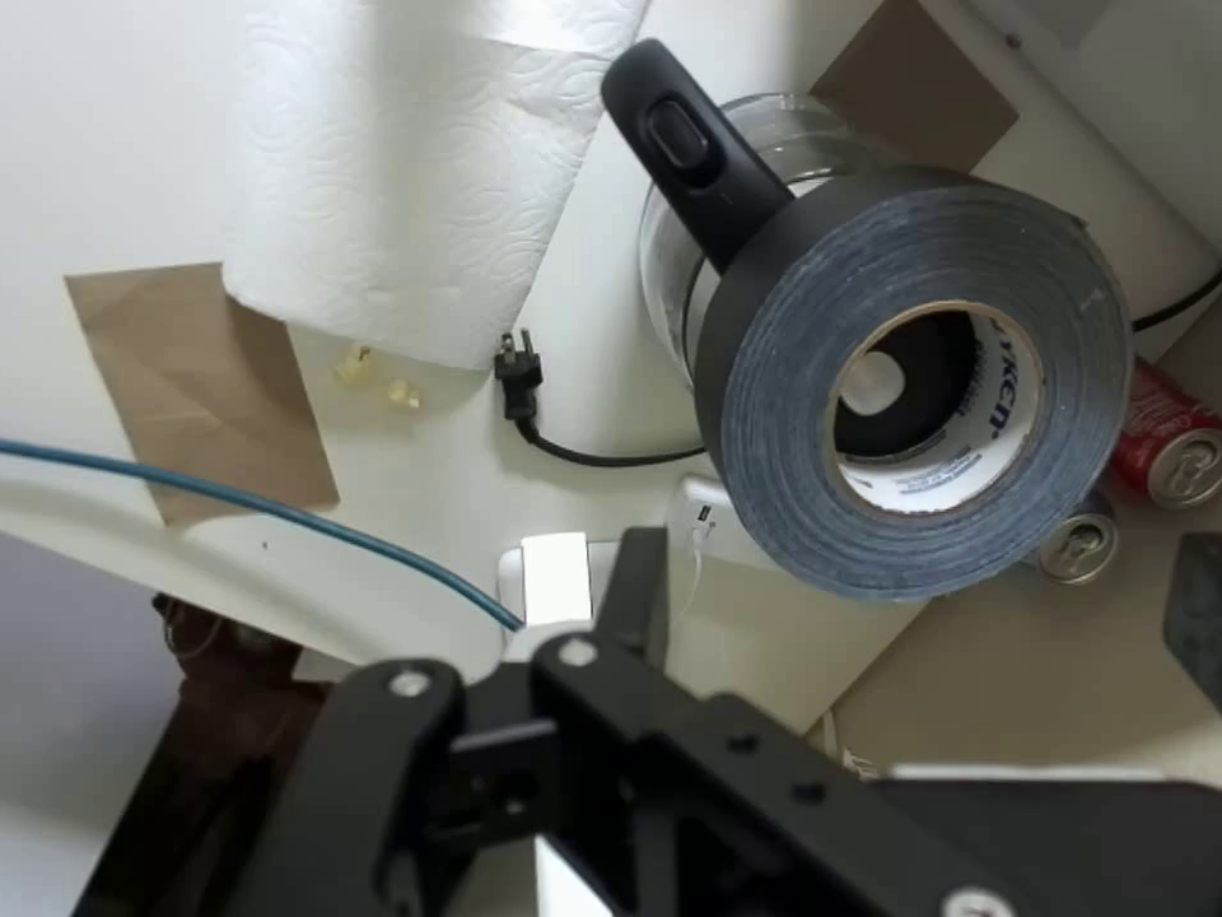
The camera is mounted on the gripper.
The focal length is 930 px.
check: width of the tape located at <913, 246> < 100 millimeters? no
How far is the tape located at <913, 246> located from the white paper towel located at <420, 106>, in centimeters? approx. 31 centimeters
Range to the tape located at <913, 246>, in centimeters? approx. 29 centimeters
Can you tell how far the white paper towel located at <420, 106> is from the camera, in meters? approx. 0.48 meters
